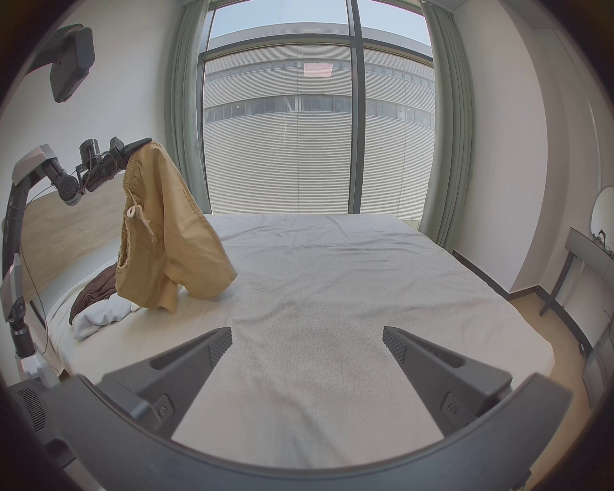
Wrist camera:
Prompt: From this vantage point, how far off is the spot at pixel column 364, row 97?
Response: The spot at pixel column 364, row 97 sits about 101 cm away.

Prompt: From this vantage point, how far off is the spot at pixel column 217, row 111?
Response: The spot at pixel column 217, row 111 sits about 117 cm away.

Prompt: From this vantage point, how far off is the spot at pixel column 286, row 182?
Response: The spot at pixel column 286, row 182 sits about 146 cm away.

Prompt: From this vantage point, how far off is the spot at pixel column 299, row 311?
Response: The spot at pixel column 299, row 311 sits about 42 cm away.

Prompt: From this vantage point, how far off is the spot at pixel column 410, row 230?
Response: The spot at pixel column 410, row 230 sits about 102 cm away.

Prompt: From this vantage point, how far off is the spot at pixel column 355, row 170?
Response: The spot at pixel column 355, row 170 sits about 129 cm away.

